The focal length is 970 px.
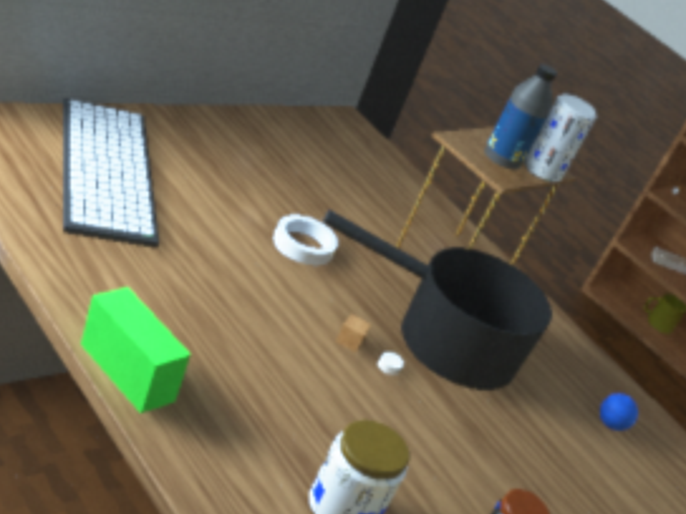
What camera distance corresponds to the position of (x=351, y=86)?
2.02 meters

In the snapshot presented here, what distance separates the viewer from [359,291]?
1.52 meters

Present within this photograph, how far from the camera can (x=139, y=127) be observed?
164.8 centimetres

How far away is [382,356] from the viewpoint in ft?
4.53

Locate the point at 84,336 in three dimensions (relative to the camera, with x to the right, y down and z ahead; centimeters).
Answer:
(-31.3, 9.8, 119.7)

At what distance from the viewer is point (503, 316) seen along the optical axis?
1540 mm

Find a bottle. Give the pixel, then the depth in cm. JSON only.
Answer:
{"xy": [523, 119], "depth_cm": 148.9}

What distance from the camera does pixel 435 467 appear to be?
1245 millimetres

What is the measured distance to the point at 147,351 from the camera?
1.12m

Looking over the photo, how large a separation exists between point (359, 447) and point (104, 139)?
756mm

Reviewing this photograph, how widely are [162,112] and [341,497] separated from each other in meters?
0.91

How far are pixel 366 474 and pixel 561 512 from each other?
35.5 centimetres

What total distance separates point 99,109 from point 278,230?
372 millimetres

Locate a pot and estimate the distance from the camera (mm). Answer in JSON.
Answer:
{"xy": [477, 293], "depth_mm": 1548}

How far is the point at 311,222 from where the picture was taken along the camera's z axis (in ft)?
5.20

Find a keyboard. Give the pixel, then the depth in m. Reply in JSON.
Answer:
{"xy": [107, 175], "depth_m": 1.500}

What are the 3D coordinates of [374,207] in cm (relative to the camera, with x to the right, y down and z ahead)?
(5.7, -8.5, 174.6)
